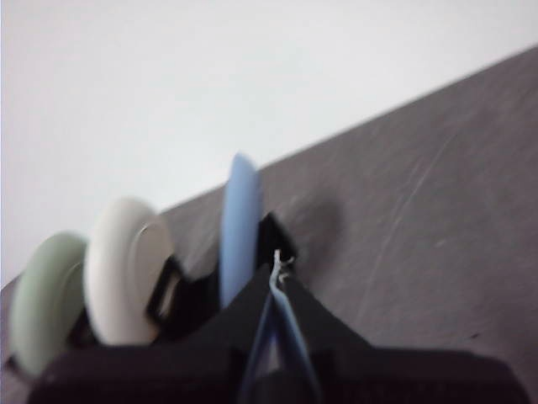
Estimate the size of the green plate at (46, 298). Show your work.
Physical size ≈ 17.8 cm
Edge pixels: (31, 376), (64, 232)
Size in the image = sqrt((64 - 31)^2 + (376 - 232)^2) = 148 px
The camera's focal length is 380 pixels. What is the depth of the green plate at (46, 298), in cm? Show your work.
Depth = focal length * physical size / size in the image = 380 * 17.8 / 148 = 45.7 cm
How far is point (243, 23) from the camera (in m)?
0.676
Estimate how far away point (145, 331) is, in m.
0.451
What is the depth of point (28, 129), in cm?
82.3
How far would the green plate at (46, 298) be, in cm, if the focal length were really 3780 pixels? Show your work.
Depth = focal length * physical size / size in the image = 3780 * 17.8 / 148 = 454.6 cm
